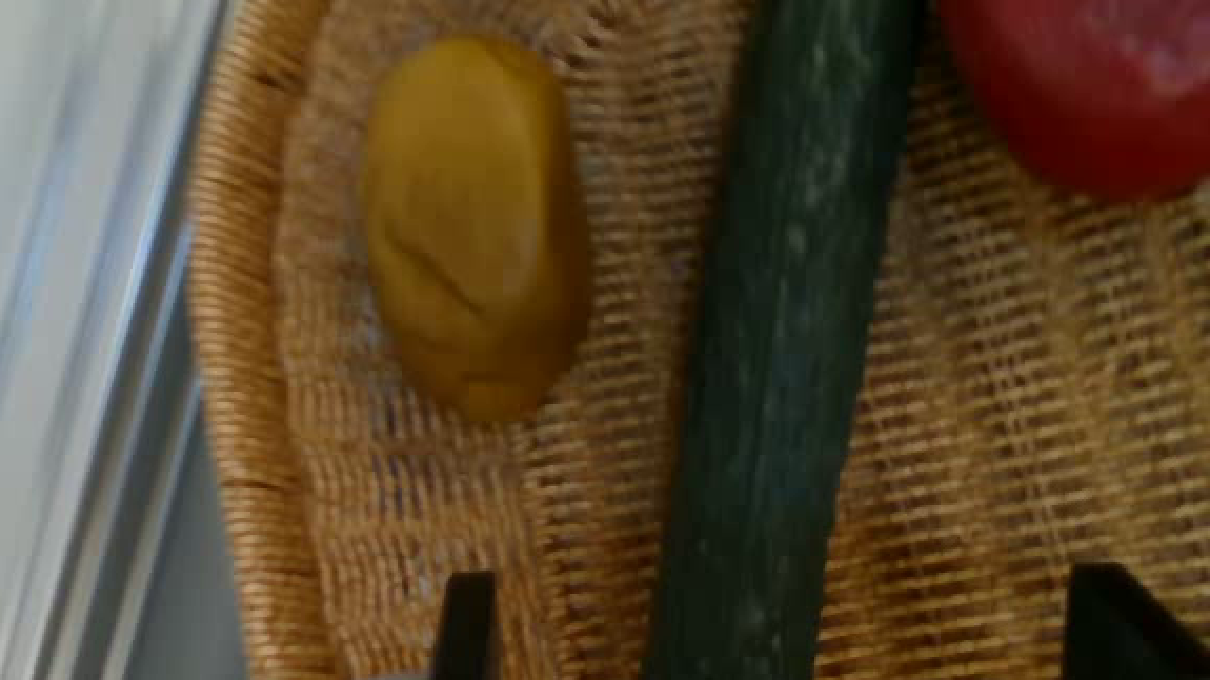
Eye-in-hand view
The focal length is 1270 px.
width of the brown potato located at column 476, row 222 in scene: 5.1 centimetres
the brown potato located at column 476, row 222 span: 9.1 centimetres
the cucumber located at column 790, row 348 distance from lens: 26.9 centimetres
